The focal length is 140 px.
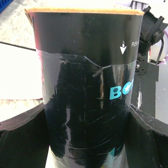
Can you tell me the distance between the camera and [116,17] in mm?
61

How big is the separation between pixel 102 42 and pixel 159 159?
0.060m

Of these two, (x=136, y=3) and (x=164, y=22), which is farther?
(x=136, y=3)

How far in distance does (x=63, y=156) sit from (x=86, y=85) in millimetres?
61

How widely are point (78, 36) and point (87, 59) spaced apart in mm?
11

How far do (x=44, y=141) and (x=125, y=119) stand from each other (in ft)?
0.225

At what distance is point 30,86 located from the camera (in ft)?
1.262

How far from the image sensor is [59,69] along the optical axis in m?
0.073

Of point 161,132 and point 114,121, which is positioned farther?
point 114,121

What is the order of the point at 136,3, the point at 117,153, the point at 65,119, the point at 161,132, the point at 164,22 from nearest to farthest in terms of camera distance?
the point at 161,132, the point at 65,119, the point at 117,153, the point at 164,22, the point at 136,3

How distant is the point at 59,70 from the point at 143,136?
0.062 meters

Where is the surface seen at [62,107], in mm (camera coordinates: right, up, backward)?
(-12, -13, -83)

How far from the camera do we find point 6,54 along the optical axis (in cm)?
42.5

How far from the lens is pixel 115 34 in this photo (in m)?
0.064

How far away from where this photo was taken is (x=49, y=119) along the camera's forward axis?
0.324 feet

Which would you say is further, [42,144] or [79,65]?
[42,144]

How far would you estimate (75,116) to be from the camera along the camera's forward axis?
82 millimetres

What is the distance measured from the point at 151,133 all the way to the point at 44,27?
7.5cm

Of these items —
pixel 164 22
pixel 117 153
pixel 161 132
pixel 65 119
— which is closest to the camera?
pixel 161 132

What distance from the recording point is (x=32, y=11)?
2.76 inches

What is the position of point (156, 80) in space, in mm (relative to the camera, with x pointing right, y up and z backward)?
(237, 11, -446)

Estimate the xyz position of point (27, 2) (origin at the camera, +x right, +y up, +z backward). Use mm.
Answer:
(-228, 331, -588)

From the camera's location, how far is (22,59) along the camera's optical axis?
420mm
